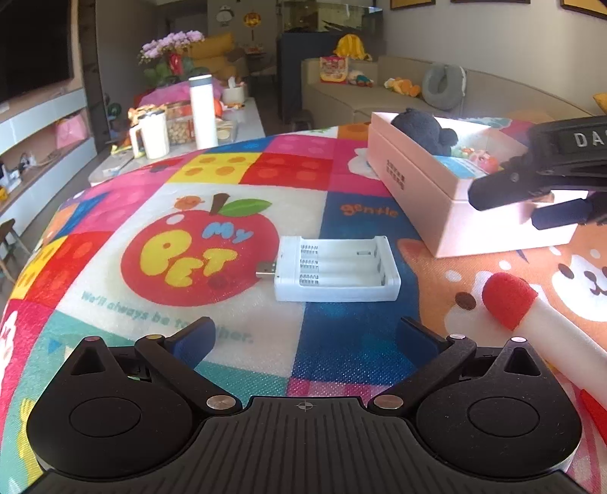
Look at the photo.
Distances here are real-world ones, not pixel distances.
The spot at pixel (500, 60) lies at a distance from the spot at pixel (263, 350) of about 179 cm.
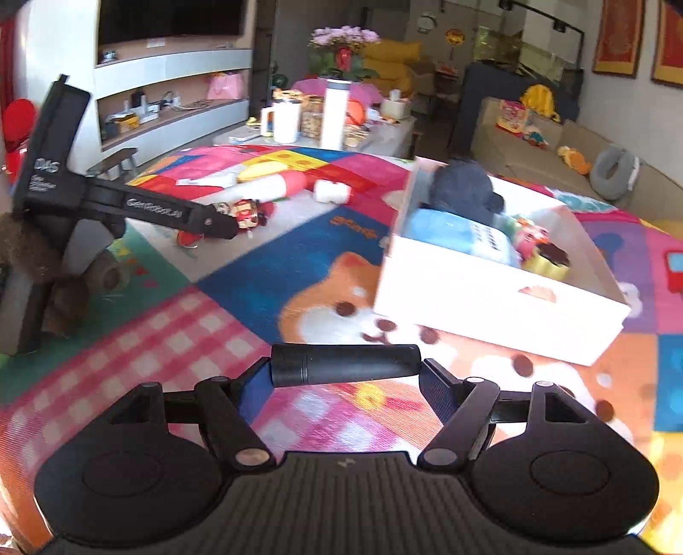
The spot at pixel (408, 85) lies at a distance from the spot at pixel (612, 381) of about 247 cm.
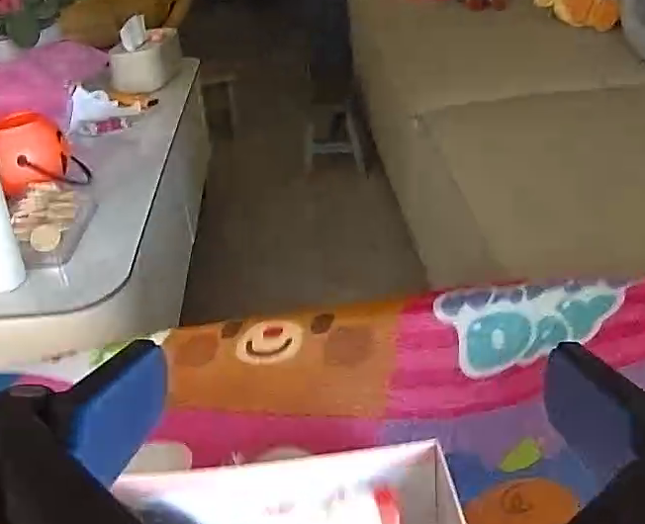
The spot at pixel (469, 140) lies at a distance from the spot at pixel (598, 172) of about 23 cm.
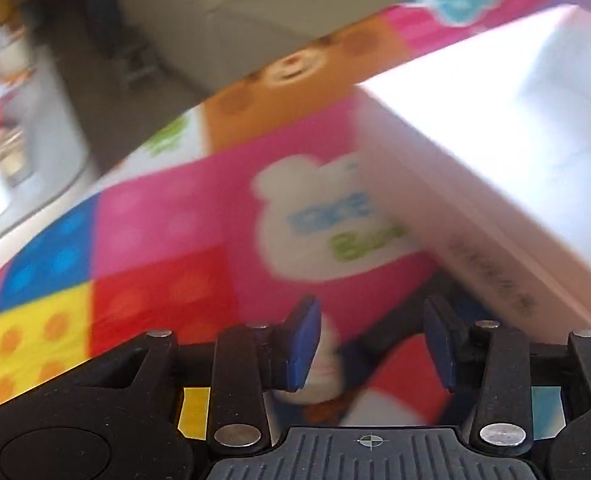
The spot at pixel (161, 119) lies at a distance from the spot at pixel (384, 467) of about 156 cm.
